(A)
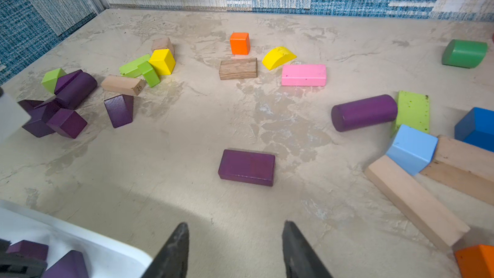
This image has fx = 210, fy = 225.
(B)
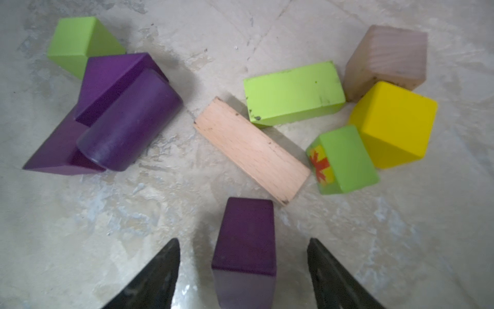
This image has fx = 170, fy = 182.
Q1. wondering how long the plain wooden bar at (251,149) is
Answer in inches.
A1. The length of the plain wooden bar at (251,149) is about 3 inches.

